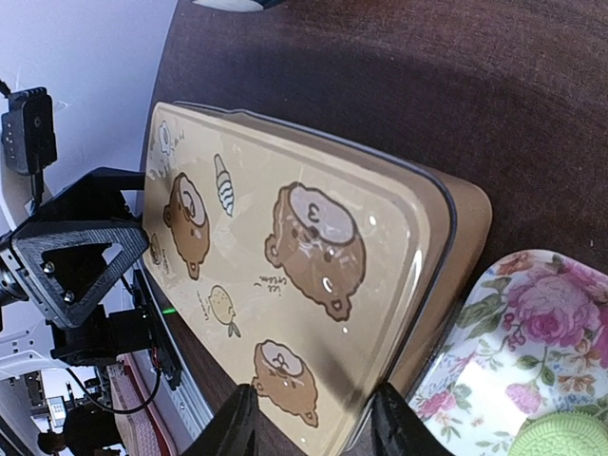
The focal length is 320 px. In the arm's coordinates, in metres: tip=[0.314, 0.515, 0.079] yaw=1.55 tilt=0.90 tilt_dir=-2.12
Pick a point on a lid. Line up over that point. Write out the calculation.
Lid: at (313, 256)
Spot straight below the gripper: (328, 391)
Gap right in the image ≈ -0.002 m
Gap up in the image ≈ 0.045 m
Image right, in the arm's axes = (cos(yaw), sin(yaw)) = (cos(1.55), sin(1.55)) = (0.021, 1.000)
Image up, in the arm's axes = (-sin(yaw), cos(yaw)) = (-1.000, 0.021)
Move = gap right · image right + gap up · image up = -0.002 · (0.021, 1.000) + 0.045 · (-1.000, 0.021) = (-0.045, -0.001) m
New position = tip + move = (0.314, 0.515) + (-0.045, -0.001) = (0.269, 0.514) m
Distance to move = √((-0.045)² + (-0.001)²) = 0.045 m
Already lined up (within 0.02 m)? 0.045 ≥ 0.02, so no
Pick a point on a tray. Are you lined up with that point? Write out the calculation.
Tray: at (532, 323)
Spot straight below the gripper: (328, 391)
Gap right in the image ≈ 0.052 m
Gap up in the image ≈ 0.019 m
Image right, in the arm's axes = (cos(yaw), sin(yaw)) = (cos(1.55), sin(1.55)) = (0.021, 1.000)
Image up, in the arm's axes = (-sin(yaw), cos(yaw)) = (-1.000, 0.021)
Move = gap right · image right + gap up · image up = 0.052 · (0.021, 1.000) + 0.019 · (-1.000, 0.021) = (-0.018, 0.052) m
New position = tip + move = (0.314, 0.515) + (-0.018, 0.052) = (0.296, 0.567) m
Distance to move = √((-0.018)² + 0.052²) = 0.055 m
Lined up (within 0.02 m)? 0.055 ≥ 0.02, so no
